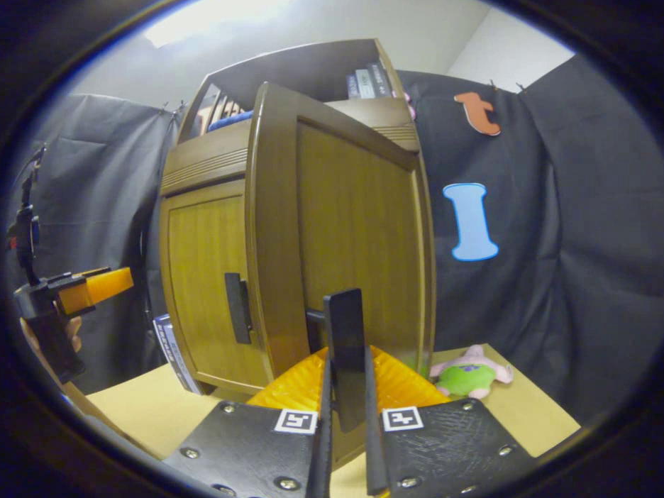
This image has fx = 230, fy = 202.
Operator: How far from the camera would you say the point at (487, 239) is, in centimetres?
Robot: about 64.1 centimetres
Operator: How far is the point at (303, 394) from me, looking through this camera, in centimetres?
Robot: about 8.5 centimetres
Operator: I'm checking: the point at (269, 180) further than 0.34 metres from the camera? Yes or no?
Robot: no
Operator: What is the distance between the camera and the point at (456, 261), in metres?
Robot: about 0.662 metres
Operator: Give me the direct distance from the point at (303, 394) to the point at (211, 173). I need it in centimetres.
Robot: about 44.4 centimetres
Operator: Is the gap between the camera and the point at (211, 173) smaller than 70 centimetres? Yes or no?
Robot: yes
